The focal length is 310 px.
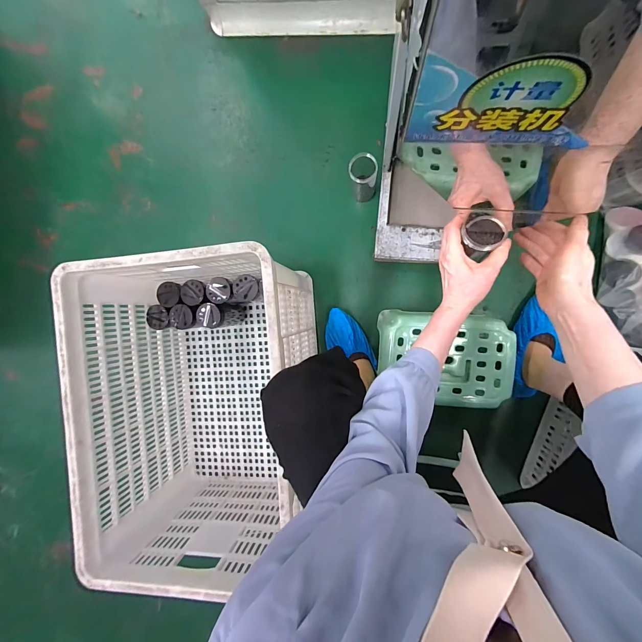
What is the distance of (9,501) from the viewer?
0.950m

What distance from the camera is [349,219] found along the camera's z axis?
834mm

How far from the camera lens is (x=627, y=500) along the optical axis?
30.7cm

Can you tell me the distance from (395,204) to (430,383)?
478mm

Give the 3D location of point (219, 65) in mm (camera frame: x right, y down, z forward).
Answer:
(-268, -675, 811)

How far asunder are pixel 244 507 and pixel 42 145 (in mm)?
1141

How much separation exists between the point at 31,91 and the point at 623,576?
4.848 ft

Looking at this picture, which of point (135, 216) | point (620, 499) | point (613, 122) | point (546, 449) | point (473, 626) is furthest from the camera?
point (135, 216)

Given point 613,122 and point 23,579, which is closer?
point 613,122

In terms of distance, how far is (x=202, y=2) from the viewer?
2.501 feet

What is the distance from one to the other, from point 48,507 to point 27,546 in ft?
0.411

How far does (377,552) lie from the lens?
0.254m

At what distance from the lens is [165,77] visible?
826 millimetres

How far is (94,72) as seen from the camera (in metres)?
0.849

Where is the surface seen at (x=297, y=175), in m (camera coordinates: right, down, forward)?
(-0.063, -0.394, 0.830)

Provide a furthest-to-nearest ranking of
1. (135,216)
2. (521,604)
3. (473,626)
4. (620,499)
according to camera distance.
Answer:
(135,216) > (620,499) > (521,604) > (473,626)

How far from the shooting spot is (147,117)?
84.7cm

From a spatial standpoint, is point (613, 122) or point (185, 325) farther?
point (185, 325)

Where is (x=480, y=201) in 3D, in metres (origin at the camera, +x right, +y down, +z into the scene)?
(0.232, -0.174, 0.447)

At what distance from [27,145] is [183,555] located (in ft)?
3.780

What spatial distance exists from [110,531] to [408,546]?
2.075 feet

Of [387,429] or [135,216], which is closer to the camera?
[387,429]

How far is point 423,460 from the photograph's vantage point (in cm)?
69.2
